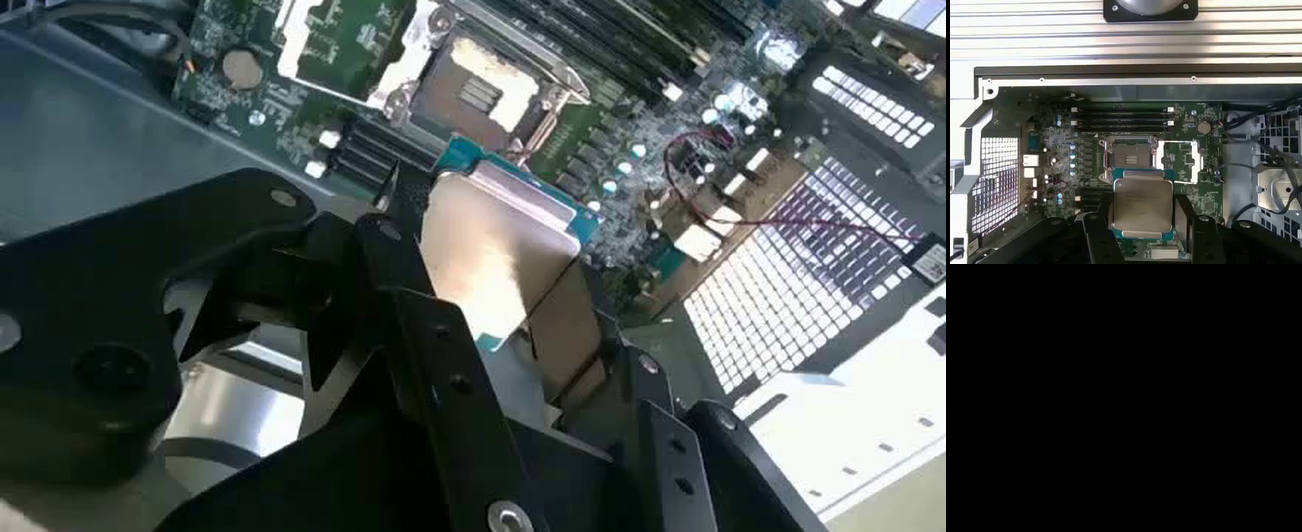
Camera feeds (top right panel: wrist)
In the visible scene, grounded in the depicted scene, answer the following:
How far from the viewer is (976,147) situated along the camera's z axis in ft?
0.710

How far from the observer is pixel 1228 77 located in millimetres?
192

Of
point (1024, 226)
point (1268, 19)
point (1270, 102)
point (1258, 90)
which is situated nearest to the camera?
point (1258, 90)

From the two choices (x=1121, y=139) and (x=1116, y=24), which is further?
(x=1116, y=24)

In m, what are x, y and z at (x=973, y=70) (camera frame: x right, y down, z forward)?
(-0.144, -0.060, 0.202)

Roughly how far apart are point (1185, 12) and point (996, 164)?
36.7cm

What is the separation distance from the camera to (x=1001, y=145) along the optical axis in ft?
0.906

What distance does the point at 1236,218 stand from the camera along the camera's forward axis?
34.2cm

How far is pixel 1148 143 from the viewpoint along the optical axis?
0.340 metres

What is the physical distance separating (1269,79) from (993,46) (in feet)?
1.390

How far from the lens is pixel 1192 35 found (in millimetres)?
368

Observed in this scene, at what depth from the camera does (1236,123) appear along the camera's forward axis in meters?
0.351

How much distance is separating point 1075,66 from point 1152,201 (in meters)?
0.135

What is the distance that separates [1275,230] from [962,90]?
0.421 m

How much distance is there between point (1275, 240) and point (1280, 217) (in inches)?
10.39

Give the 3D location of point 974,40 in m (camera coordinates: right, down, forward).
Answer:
(-0.271, -0.167, 0.383)

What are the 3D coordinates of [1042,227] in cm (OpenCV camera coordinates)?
(-3.8, 4.2, 9.7)

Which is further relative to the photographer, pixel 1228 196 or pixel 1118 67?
pixel 1228 196

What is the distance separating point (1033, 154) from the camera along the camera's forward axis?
324 millimetres

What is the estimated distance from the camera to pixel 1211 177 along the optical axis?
0.338 metres

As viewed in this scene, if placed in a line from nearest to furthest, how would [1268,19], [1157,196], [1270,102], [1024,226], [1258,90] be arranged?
[1157,196] < [1258,90] < [1024,226] < [1270,102] < [1268,19]

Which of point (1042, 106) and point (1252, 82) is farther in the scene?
point (1042, 106)

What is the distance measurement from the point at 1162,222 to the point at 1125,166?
18.2cm
